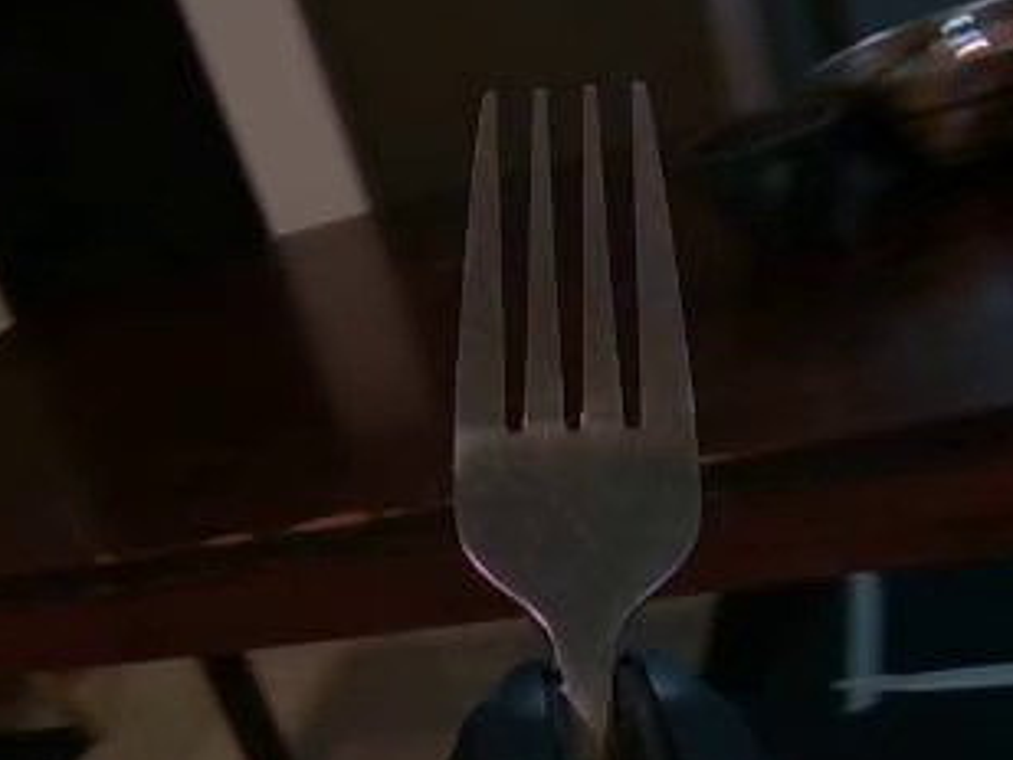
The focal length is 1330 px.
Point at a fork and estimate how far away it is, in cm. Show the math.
Location: (572, 463)
Opposite edges: (455, 421), (694, 408)
Span in the image = sqrt((694 - 455)^2 + (421 - 408)^2) = 239 px
True span ≈ 2.2 cm
Depth = focal length * true span / span in the image = 1330 * 2.2 / 239 = 12.2 cm
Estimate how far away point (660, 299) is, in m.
0.139
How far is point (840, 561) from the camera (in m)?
0.548
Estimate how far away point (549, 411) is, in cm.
12.3
